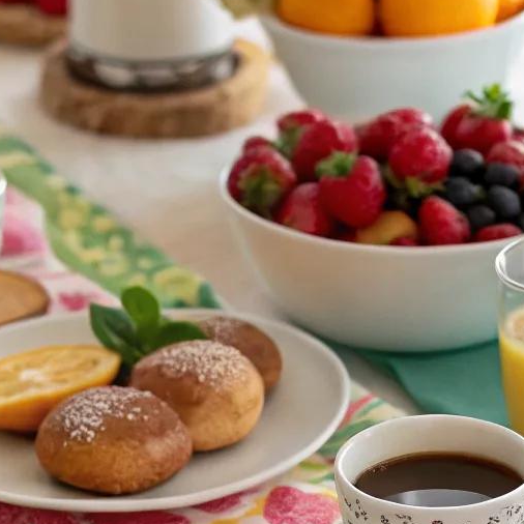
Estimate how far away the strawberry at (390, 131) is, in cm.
113.6
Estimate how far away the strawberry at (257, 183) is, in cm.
114.3
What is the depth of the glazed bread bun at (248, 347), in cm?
104.2
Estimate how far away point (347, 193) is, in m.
1.102
